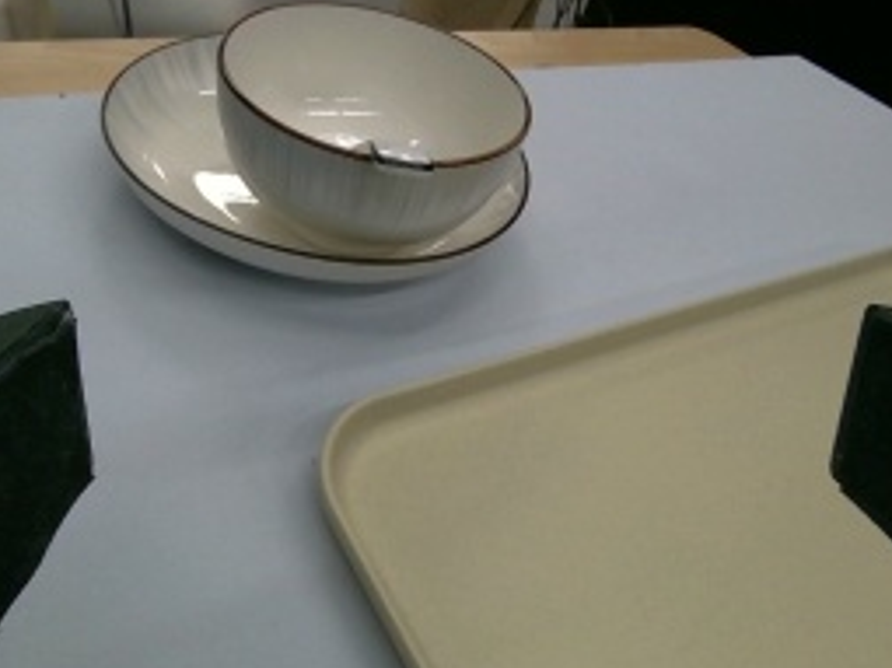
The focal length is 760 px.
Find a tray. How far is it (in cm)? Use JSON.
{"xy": [631, 575], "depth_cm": 22.5}
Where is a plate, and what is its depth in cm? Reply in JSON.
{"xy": [162, 124], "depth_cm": 32.9}
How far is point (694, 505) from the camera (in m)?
0.248
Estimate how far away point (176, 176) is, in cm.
31.4
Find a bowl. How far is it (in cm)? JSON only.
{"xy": [372, 113], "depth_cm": 31.9}
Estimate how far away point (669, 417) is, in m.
0.274
